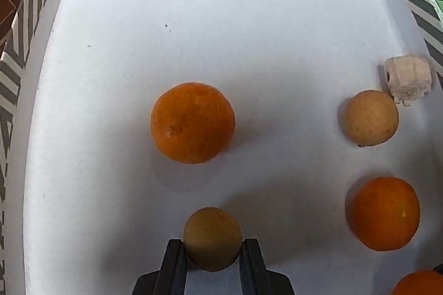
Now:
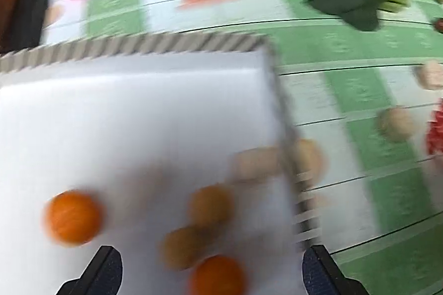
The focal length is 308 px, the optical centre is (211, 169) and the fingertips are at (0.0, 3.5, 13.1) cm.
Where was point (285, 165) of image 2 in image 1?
[441, 76]
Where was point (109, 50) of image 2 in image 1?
out of view
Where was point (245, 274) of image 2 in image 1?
[419, 198]
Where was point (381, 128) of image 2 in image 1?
out of view
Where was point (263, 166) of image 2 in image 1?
[421, 73]
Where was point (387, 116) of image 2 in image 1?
out of view
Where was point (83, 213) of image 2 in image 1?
[214, 109]
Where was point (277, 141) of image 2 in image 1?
[421, 54]
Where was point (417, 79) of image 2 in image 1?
out of view
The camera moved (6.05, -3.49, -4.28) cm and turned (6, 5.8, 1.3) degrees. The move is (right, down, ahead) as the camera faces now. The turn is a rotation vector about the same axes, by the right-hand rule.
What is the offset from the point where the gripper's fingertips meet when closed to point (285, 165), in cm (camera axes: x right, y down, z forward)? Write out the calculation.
Match in image 1: (441, 76)
Lens distortion: too large to triangulate
Estimated depth ≈ 19.1 cm
Right of the camera = (x − centre x) × depth ÷ focal length = (285 − 211) × 19.1 ÷ 308 = 4.6 cm
Down from the camera = (y − centre y) × depth ÷ focal length = (165 − 169) × 19.1 ÷ 308 = -0.2 cm
From the fingertips = (right, down, depth) − fingertips = (4.6, -0.2, 19.1) − (0.0, 3.5, 13.1) = (4.6, -3.7, 6.0) cm
Between the fingers? no
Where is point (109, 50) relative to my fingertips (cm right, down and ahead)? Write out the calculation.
Match in image 1: out of view, so can't triangulate
Estimated depth ≈ 19.7 cm
Right of the camera ≈ -7.2 cm
Down from the camera ≈ -8.4 cm
From the fingertips = (right, down, depth) − fingertips = (-7.2, -8.4, 19.7) − (0.0, 3.5, 13.1) = (-7.2, -11.9, 6.6) cm
Between the fingers? no
